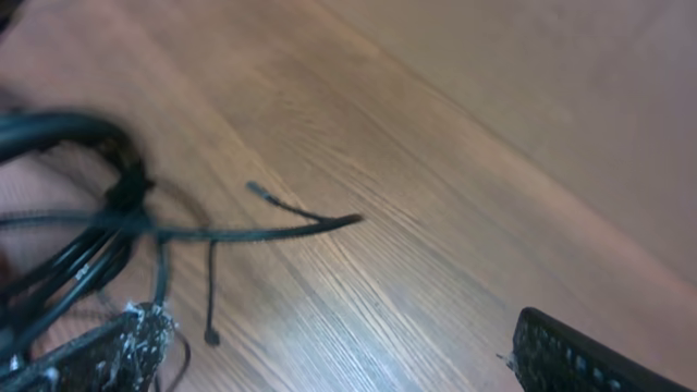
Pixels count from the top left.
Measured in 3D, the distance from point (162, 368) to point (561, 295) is 0.534m.
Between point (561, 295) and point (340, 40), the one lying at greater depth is point (340, 40).
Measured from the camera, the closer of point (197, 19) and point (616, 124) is point (616, 124).
